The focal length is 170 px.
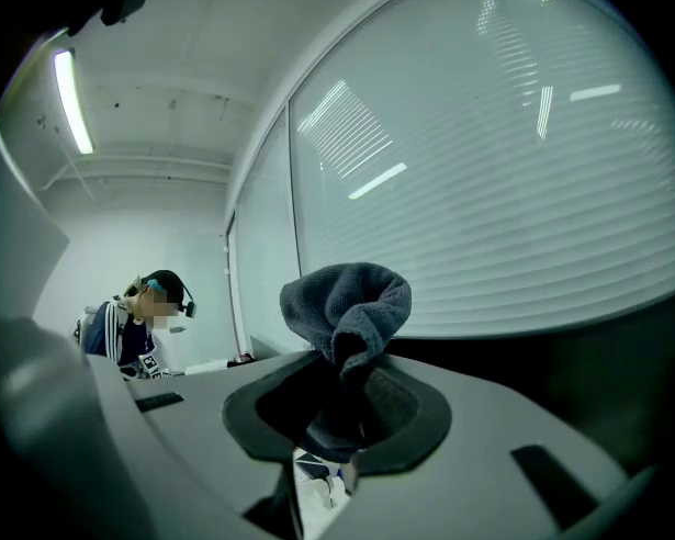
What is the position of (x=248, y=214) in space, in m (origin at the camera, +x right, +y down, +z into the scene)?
(-0.720, -0.447, 1.211)

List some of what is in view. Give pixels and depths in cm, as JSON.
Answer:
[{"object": "cloth", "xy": [346, 306], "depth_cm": 10.8}]

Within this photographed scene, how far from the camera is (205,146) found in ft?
5.83

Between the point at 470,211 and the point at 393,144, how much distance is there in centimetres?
23.5

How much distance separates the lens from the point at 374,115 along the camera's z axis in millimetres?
344

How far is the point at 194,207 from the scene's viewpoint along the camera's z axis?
2.10m

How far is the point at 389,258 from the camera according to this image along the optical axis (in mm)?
355

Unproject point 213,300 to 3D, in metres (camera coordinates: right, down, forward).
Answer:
(-1.838, 0.449, 2.110)

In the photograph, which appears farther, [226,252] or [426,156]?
[226,252]

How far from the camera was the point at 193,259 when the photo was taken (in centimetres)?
202.7

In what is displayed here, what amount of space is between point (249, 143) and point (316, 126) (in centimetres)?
130.7

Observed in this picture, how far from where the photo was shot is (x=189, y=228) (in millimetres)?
2032

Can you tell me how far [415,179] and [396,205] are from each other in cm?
6.8

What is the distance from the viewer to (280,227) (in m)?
0.74

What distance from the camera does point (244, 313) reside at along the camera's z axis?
4.631 feet

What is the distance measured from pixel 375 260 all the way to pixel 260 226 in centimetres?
85.5

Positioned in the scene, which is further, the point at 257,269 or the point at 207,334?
the point at 207,334
